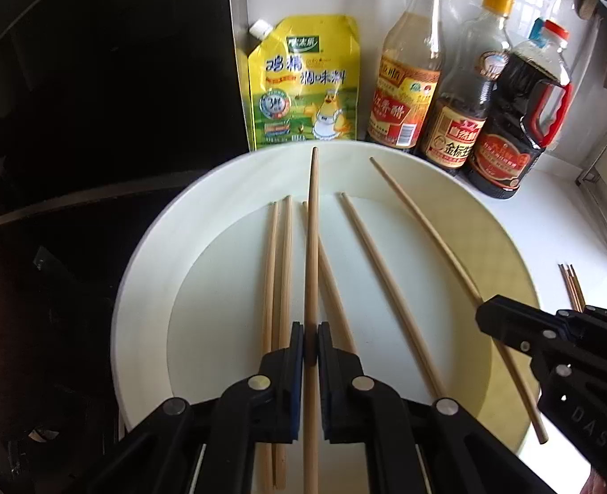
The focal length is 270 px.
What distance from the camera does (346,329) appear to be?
0.188 meters

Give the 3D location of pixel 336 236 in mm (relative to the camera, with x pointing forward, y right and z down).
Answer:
(232, 28, -9)

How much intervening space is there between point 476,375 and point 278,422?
0.603 ft

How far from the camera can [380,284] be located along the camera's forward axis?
21.0 centimetres

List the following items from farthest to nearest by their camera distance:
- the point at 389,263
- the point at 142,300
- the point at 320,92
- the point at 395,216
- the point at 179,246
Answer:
the point at 320,92, the point at 395,216, the point at 389,263, the point at 179,246, the point at 142,300

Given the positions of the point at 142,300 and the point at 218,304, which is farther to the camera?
the point at 218,304

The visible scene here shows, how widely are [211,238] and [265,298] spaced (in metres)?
0.074

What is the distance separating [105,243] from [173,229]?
0.152 meters

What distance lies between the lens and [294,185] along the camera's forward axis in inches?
9.54

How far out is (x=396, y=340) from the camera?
185 millimetres

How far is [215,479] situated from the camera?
0.130 feet

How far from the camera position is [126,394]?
0.369ft

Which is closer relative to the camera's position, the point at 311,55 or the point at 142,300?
the point at 142,300

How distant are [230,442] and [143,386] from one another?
123mm

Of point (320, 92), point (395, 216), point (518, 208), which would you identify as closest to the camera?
point (395, 216)

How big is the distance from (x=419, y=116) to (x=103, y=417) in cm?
42.9

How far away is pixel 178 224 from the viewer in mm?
188

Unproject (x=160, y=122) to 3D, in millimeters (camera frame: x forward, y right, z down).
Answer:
(236, -149, -132)

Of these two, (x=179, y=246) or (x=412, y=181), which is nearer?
(x=179, y=246)

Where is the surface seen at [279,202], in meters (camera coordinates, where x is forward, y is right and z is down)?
(0.248, -0.022, -0.041)

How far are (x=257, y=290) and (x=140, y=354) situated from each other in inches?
3.94

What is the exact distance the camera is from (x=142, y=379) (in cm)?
13.5

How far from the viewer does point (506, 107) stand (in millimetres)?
221
